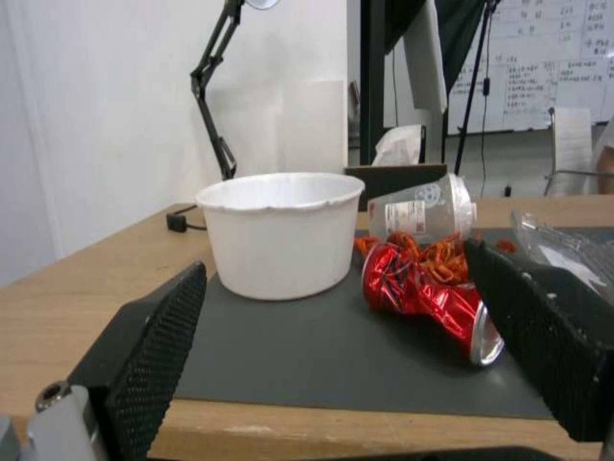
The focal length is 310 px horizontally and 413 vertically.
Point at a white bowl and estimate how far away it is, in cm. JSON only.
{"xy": [282, 233], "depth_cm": 33.5}
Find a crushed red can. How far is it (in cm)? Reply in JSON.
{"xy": [428, 301], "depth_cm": 25.6}
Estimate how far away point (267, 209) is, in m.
0.32
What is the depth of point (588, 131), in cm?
178.6
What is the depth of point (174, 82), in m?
0.82
